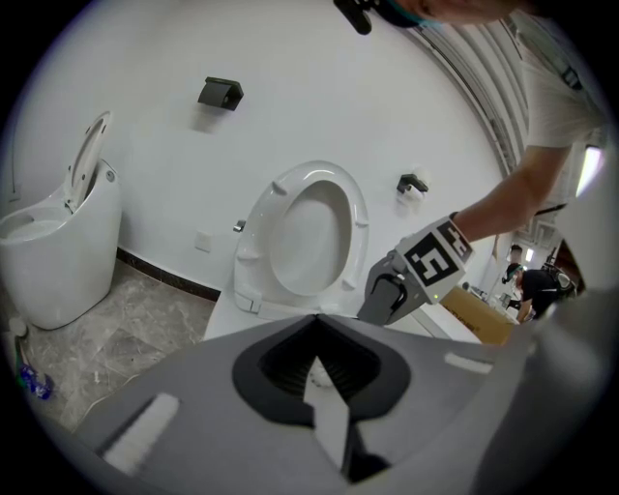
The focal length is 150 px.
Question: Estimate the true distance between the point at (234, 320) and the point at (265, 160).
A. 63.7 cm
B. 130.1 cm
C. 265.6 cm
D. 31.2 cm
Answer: A.

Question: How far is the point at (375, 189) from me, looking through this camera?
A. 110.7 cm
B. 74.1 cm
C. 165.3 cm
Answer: B.

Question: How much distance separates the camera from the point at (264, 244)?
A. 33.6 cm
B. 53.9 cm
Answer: A.

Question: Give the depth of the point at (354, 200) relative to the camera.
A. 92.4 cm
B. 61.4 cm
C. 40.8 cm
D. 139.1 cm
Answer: C.

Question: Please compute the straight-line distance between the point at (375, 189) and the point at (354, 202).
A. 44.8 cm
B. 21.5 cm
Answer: A.

